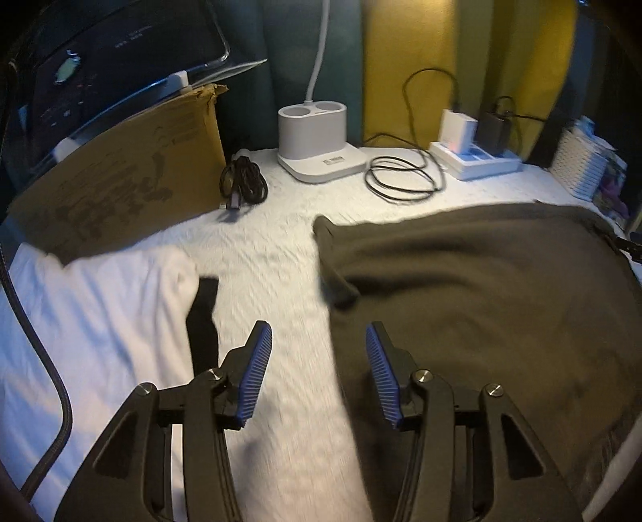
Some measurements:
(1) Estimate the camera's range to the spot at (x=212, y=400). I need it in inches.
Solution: 2.5 inches
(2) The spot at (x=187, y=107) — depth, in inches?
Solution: 6.1 inches
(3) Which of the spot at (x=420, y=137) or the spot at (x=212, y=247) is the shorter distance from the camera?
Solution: The spot at (x=212, y=247)
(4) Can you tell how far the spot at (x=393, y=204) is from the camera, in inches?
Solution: 9.8 inches
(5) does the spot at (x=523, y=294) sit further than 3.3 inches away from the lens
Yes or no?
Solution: Yes
